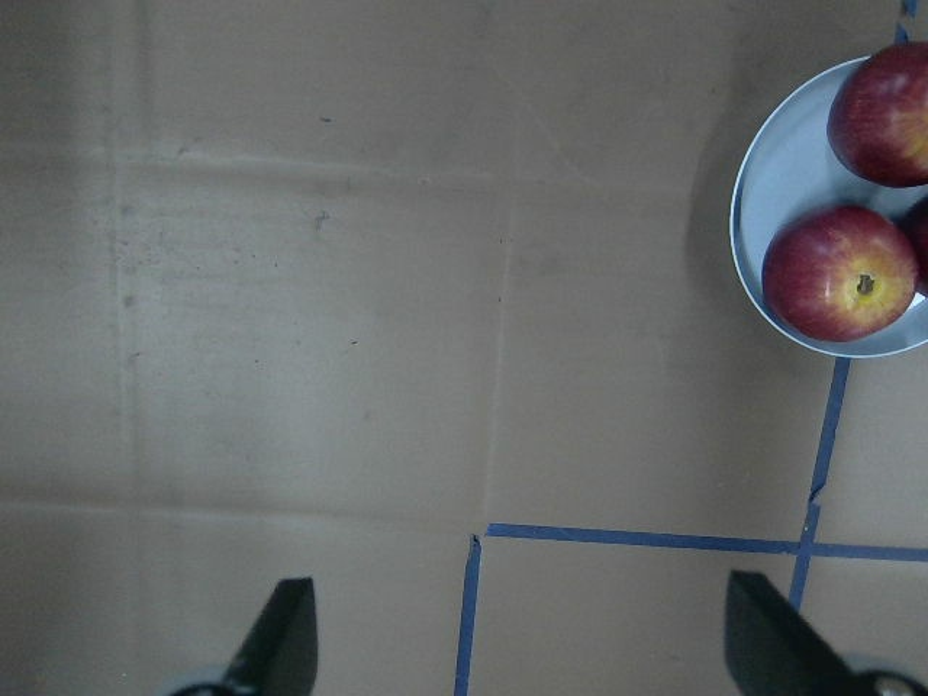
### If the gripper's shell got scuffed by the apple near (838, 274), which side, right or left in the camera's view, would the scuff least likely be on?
Left

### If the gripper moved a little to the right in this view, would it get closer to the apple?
Yes

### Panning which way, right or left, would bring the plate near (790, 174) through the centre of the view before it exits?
Right

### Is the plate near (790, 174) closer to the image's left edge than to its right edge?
No

